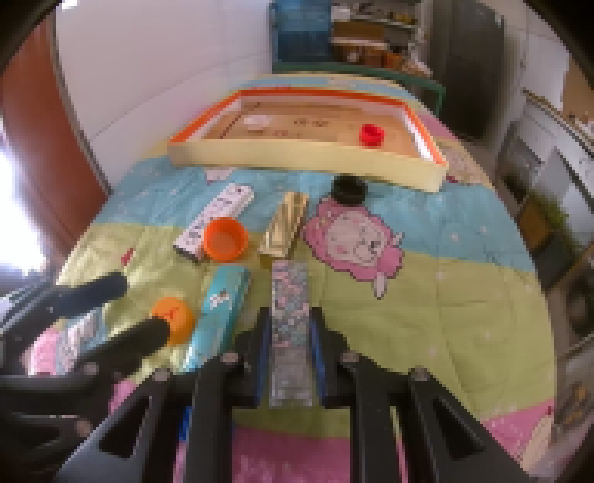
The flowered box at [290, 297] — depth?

118 millimetres

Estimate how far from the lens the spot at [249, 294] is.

139 millimetres

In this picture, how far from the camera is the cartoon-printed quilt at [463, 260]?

147 millimetres

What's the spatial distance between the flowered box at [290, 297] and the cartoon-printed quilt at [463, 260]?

142 millimetres

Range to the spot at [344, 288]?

140 millimetres

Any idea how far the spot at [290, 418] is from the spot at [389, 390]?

59 millimetres

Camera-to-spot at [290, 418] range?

96 millimetres

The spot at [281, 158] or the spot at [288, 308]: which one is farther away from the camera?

The spot at [281, 158]

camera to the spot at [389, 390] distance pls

65 millimetres

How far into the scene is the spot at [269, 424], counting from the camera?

94 millimetres

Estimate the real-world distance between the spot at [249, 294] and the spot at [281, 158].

134 millimetres

